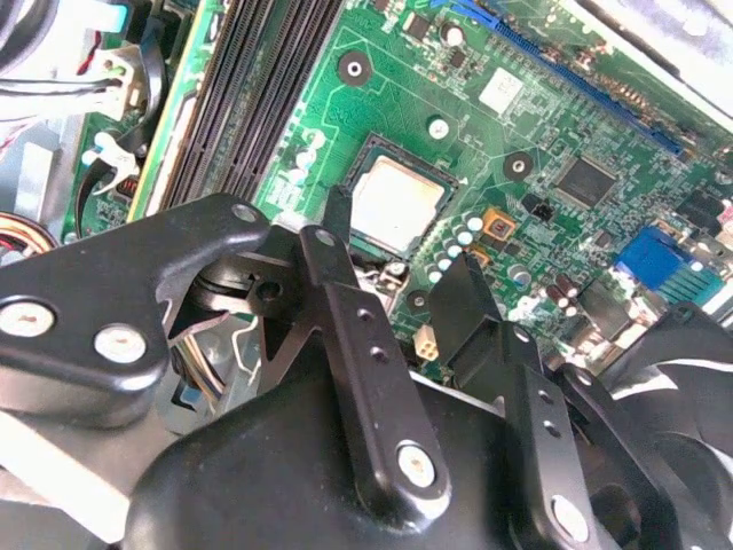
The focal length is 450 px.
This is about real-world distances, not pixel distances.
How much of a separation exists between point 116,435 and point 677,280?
0.201m

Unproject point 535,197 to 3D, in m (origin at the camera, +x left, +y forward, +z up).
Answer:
(-0.072, 0.191, 0.032)

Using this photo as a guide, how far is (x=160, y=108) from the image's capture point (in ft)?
0.452

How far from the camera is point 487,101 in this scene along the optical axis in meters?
0.172

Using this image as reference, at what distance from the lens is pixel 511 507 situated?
72 millimetres

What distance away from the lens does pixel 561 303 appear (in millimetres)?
207

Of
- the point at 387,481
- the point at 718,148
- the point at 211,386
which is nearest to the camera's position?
the point at 387,481

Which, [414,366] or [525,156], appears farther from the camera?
[414,366]

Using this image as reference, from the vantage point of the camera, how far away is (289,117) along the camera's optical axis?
0.166 metres

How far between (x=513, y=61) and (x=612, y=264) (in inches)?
4.16

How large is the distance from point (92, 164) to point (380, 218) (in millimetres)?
112

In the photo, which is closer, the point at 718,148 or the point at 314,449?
the point at 314,449

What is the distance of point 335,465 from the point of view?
0.212 ft

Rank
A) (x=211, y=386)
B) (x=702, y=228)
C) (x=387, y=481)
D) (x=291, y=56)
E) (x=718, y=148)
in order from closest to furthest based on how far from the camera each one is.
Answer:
1. (x=387, y=481)
2. (x=718, y=148)
3. (x=291, y=56)
4. (x=702, y=228)
5. (x=211, y=386)

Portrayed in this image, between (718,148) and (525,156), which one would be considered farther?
(525,156)

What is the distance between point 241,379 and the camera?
209 millimetres

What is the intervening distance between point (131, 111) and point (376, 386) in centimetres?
13.7

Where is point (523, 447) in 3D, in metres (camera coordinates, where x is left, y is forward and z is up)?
(-0.027, 0.078, -0.030)

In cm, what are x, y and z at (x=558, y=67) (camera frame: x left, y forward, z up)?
(-6.7, 15.6, 7.1)

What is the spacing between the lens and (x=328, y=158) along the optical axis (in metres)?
0.182

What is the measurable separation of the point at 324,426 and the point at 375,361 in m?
0.014

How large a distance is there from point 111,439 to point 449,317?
10.2cm

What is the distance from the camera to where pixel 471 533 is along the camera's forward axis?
6.5 centimetres
